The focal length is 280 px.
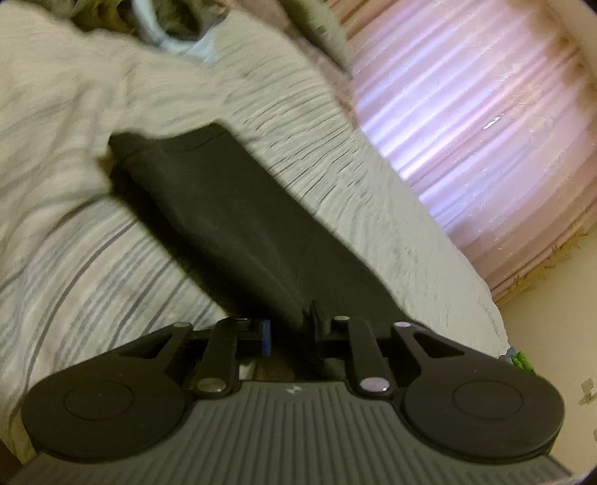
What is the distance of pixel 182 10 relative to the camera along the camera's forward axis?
27.5 centimetres

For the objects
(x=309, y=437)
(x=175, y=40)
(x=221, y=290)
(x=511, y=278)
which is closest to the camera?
(x=309, y=437)

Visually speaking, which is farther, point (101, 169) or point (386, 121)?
point (386, 121)

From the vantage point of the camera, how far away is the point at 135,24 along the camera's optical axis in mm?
222

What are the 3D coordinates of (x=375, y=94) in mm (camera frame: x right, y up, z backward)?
(560, 978, -1657)

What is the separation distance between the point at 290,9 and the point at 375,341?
1.001 meters

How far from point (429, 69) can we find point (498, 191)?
1.032 m

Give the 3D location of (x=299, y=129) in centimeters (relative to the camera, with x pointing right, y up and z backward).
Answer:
(1.0, 17.3, -41.9)

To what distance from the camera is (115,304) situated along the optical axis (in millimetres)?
89

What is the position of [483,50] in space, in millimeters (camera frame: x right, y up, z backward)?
(1332, 1322, -1276)

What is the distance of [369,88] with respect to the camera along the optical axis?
5.412 feet

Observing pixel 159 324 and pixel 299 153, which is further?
pixel 299 153

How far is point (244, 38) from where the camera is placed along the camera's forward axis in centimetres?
48.7

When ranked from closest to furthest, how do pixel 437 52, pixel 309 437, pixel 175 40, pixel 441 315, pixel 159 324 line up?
pixel 309 437
pixel 159 324
pixel 175 40
pixel 441 315
pixel 437 52

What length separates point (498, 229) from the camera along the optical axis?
178.9cm

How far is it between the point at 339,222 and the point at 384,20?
1.894 m

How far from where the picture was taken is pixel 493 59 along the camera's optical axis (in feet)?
4.190

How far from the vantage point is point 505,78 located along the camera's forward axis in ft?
4.296

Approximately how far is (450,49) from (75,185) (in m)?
2.148

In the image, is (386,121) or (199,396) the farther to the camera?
(386,121)

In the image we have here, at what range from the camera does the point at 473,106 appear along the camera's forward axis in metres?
1.492

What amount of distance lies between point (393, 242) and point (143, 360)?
1.799 ft

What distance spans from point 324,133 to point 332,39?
1.966ft
